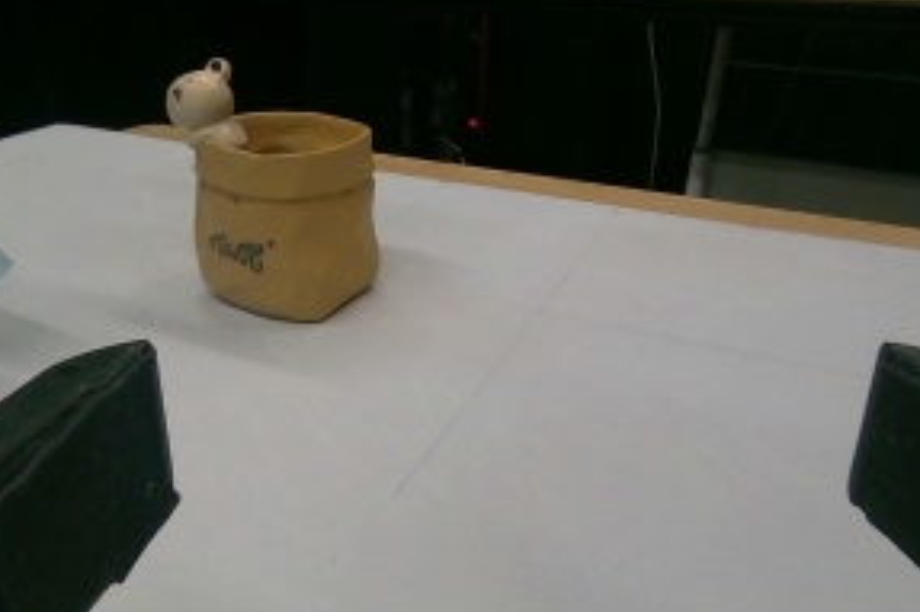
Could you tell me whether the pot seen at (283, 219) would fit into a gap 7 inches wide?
yes
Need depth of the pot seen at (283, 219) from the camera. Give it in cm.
Estimated at 28.6 centimeters.
